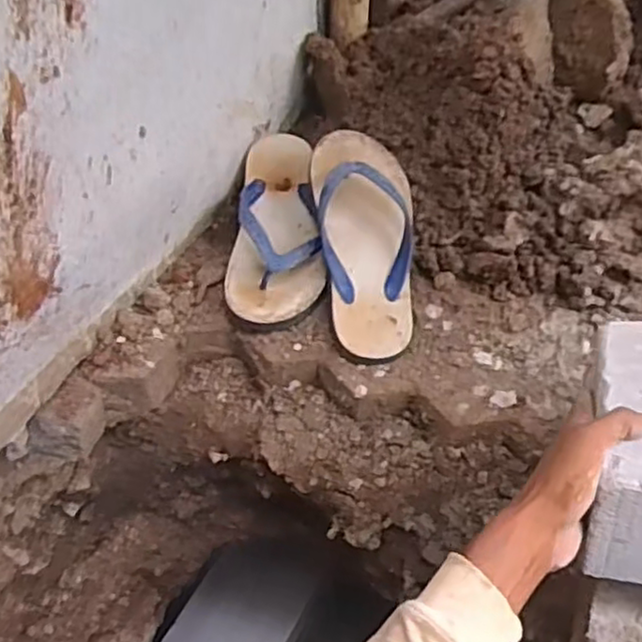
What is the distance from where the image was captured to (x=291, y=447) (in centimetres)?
72.3

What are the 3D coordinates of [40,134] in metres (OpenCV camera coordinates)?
(-0.219, -0.142, 0.556)

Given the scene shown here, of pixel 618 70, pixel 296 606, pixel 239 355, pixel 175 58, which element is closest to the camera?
pixel 175 58

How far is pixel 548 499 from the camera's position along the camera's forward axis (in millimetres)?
456

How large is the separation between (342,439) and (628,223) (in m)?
0.395

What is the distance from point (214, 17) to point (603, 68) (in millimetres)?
527

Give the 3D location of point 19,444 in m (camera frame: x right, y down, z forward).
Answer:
(-0.306, 0.126, 0.681)

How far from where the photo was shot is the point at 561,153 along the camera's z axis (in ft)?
2.690

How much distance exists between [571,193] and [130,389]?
0.507 m

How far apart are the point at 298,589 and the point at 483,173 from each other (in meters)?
0.795

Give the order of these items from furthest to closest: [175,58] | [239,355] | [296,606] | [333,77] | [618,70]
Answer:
[296,606] → [618,70] → [333,77] → [239,355] → [175,58]

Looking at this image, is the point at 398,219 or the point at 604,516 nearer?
the point at 604,516

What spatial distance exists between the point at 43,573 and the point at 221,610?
0.486 m

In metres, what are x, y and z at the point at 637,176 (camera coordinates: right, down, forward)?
(0.334, -0.147, 0.784)

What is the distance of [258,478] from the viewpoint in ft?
2.508

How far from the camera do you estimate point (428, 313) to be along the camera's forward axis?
0.761 m

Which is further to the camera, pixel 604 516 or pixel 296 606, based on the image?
pixel 296 606

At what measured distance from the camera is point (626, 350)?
1.867 ft

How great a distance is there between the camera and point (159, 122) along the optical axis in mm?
683

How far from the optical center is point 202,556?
0.904 meters

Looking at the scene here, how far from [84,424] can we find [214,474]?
0.175m

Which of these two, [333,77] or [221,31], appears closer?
[221,31]

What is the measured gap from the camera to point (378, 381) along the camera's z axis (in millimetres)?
700
